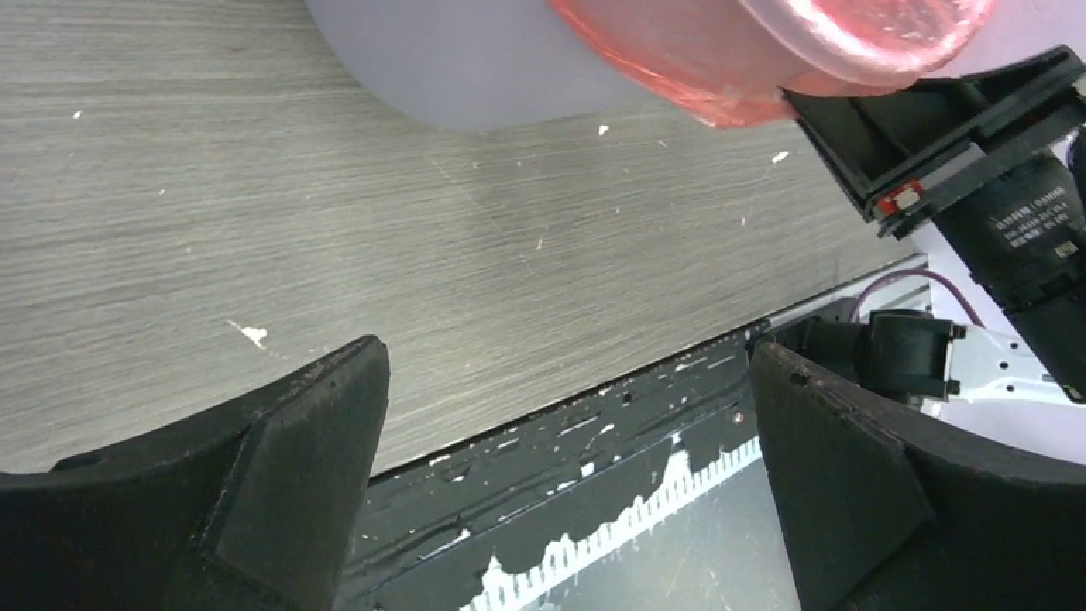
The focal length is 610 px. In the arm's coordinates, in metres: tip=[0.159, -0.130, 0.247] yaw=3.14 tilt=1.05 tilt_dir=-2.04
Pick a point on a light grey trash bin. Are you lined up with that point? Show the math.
Light grey trash bin: at (443, 31)
Spot straight below the gripper: (306, 314)
Offset right in the picture ≈ 0.023 m
Offset up in the picture ≈ 0.123 m
Picture right, in the arm's axes = (cos(yaw), sin(yaw)) = (cos(3.14), sin(3.14)) = (-1.000, 0.002)
Picture up, in the arm's axes = (-sin(yaw), cos(yaw)) = (-0.002, -1.000)
Move = offset right × picture right + offset up × picture up = 0.023 × (-1.000, 0.002) + 0.123 × (-0.002, -1.000) = (-0.023, -0.123) m
Target = tip + move = (0.159, -0.130) + (-0.023, -0.123) = (0.136, -0.253) m
Distance to move = √((-0.023)² + (-0.123)²) = 0.125 m
Lined up (within 0.02 m)? 0.125 ≥ 0.02, so no
